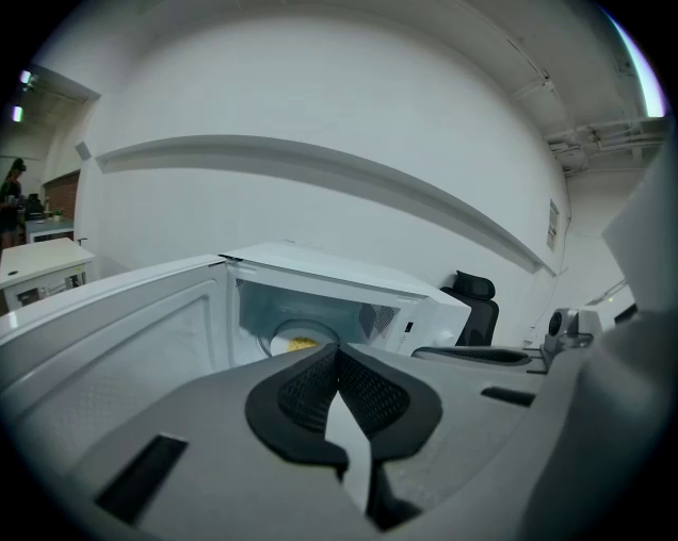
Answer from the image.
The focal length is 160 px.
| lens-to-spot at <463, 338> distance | 83.7 cm |
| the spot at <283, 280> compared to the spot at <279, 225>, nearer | the spot at <283, 280> |
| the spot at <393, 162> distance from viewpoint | 69.1 cm |
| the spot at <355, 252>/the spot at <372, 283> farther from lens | the spot at <355, 252> |
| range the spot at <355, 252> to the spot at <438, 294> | 67.2 cm |
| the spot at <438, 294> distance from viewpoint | 27.6 cm |
